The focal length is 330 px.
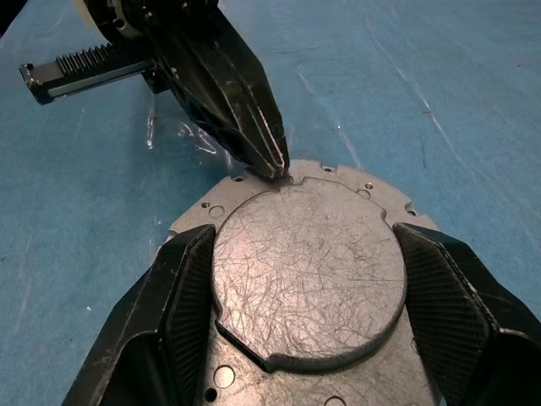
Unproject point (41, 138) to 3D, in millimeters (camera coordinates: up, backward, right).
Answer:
(40, -196, -134)

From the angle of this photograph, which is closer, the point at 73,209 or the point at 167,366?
the point at 167,366

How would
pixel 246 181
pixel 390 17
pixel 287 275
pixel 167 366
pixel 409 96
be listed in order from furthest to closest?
pixel 390 17 → pixel 409 96 → pixel 246 181 → pixel 287 275 → pixel 167 366

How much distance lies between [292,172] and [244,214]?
29 mm

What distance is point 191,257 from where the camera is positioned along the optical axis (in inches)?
3.19

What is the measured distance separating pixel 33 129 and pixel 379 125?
21.0 centimetres

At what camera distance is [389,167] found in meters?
0.176

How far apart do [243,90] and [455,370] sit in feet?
0.325

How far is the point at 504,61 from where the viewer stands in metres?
0.238

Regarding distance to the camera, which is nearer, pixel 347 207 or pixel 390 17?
pixel 347 207

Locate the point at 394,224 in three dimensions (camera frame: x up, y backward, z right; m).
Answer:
(-0.006, -0.104, 0.040)

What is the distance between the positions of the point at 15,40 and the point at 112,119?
0.533 ft

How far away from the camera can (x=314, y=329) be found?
7.8 centimetres

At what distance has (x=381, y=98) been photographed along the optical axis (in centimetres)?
21.4

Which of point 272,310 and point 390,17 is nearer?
point 272,310

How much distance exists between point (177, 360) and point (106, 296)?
0.082m

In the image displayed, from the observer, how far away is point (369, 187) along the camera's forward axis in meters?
0.120

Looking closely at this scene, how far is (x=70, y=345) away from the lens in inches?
4.76

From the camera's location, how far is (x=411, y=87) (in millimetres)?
221

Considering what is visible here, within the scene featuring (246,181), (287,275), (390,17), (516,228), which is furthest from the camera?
(390,17)

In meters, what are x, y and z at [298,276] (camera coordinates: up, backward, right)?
(-0.019, -0.088, 0.008)

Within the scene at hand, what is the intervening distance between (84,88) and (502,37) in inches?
11.76

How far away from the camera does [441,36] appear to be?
263 mm
